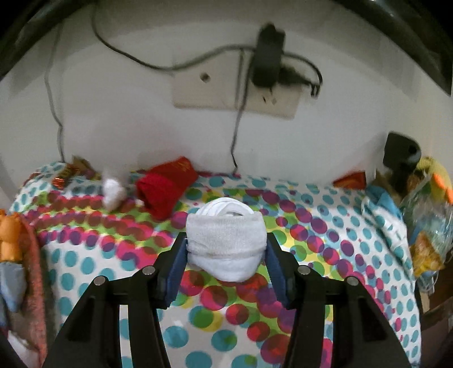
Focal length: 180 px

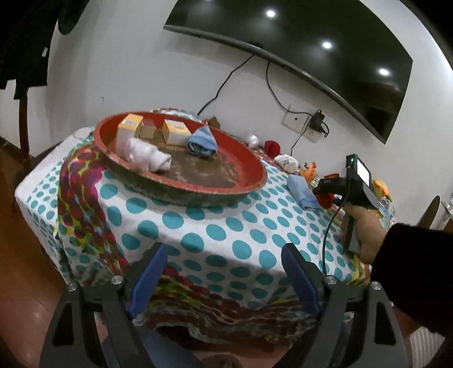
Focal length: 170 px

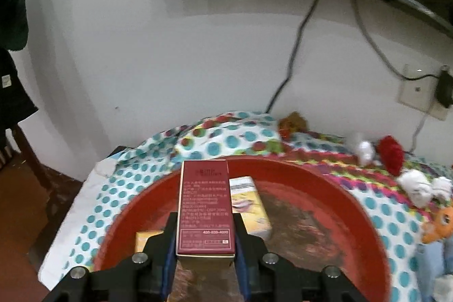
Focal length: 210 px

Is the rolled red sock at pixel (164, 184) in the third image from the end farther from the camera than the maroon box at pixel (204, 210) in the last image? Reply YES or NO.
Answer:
YES.
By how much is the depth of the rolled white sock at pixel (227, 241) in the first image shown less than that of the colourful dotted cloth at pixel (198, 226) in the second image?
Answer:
9.5 cm.
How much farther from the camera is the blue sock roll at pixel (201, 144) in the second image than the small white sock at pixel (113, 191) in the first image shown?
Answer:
12.2 cm.
